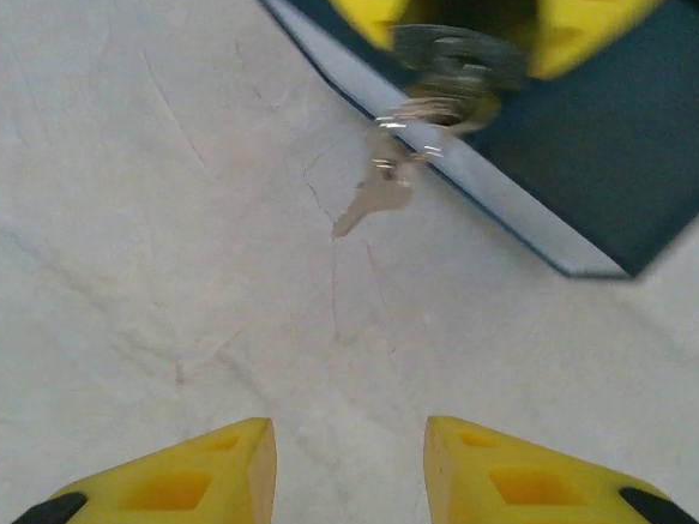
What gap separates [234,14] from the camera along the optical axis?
11.72 inches

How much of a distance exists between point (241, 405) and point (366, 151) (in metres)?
0.153

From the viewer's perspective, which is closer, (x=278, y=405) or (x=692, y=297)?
(x=278, y=405)

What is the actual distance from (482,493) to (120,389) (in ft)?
0.520

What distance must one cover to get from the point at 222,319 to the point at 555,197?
140 millimetres

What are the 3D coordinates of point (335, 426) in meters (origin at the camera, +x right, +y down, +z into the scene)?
(-0.006, 0.067, 0.191)

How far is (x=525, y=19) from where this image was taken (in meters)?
0.100

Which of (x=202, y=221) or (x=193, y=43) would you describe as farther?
(x=193, y=43)

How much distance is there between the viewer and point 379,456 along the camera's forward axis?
0.619ft

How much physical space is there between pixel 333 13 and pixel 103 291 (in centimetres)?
14.2

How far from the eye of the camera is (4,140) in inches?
8.65

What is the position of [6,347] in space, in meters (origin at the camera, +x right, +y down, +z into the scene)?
(-0.132, 0.033, 0.178)

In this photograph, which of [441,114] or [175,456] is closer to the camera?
[175,456]

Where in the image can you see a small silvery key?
[374, 203]

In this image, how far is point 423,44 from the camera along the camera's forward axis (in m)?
0.102

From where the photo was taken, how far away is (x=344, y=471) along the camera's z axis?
7.21 inches

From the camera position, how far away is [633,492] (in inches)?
2.49

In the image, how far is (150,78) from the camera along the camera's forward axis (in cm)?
25.8
